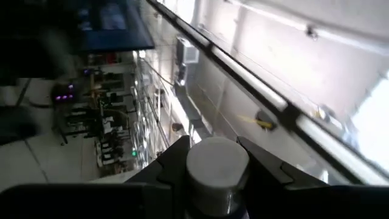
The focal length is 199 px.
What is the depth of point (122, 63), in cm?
520.9
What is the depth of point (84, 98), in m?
4.982
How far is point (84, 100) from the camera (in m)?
4.982
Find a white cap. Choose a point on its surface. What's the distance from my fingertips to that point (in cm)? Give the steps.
Where the fingertips would meet: pixel (213, 144), depth ≈ 10.9 cm
White cap: pixel (217, 159), depth ≈ 8.4 cm
Forward = object depth - fingertip depth = 8.4 - 10.9 = -2.5 cm
Right of the fingertips ≈ -0.1 cm
Down from the fingertips ≈ 0.2 cm
Total distance = sqrt(forward^2 + right^2 + down^2) = sqrt((-2.5)^2 + (-0.1)^2 + 0.2^2) = 2.5 cm
